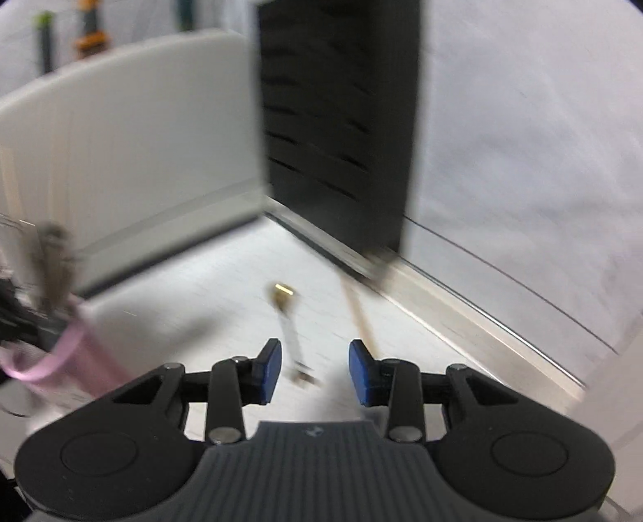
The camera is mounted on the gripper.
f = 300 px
Input: I want the one farther from the camera, the point at <219, 33> or the point at <97, 287>.
Output: Probably the point at <97, 287>.
Input: The point at <168, 291>: less than 76 cm from camera?
Output: yes
Input: Would you say the point at <553, 104> sits under 6.1 cm away from the camera?
Output: no
Input: So how far away from us is the point at <340, 10> in this picture?
Output: Maybe 15.7 cm.
Input: What depth would a depth sensor at the camera report for the point at <343, 394>?
Output: Depth: 23.0 cm.
Input: At what distance from the camera does the point at <194, 270> appear?
Output: Its depth is about 36.0 cm.
